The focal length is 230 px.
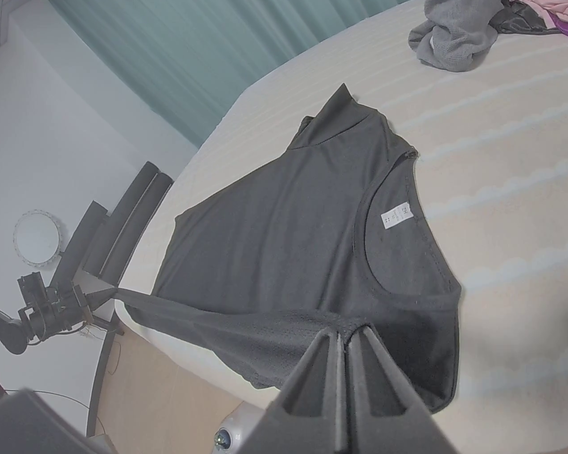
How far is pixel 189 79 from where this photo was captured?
6.178 feet

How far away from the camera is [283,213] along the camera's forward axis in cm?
34.0

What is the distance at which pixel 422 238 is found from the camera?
185mm

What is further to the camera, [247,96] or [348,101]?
[247,96]

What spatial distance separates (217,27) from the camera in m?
1.388

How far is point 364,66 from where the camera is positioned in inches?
18.31

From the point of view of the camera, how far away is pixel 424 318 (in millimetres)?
150

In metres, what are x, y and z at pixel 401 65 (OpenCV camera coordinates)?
(0.227, -0.336, 0.365)

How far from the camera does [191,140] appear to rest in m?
2.644

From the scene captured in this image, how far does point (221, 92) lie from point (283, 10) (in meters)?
0.956

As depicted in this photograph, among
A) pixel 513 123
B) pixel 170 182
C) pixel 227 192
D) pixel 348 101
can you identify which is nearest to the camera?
pixel 513 123

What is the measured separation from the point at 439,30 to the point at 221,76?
6.483 ft

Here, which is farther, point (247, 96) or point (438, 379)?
point (247, 96)

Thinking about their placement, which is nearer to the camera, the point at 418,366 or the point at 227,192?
the point at 418,366

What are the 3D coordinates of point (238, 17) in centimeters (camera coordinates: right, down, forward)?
(-41.0, -145.4, 127.9)

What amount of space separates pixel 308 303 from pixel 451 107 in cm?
30.7

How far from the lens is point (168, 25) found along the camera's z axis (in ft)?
4.726

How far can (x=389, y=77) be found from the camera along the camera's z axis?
1.206ft

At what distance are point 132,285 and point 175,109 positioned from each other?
2225mm

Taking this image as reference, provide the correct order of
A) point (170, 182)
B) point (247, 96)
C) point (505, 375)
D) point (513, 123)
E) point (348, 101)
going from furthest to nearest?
point (170, 182) → point (247, 96) → point (348, 101) → point (513, 123) → point (505, 375)

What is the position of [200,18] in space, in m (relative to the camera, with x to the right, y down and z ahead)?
(-0.729, -1.527, 1.346)

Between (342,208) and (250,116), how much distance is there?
0.724 m

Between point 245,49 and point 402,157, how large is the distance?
1.841m
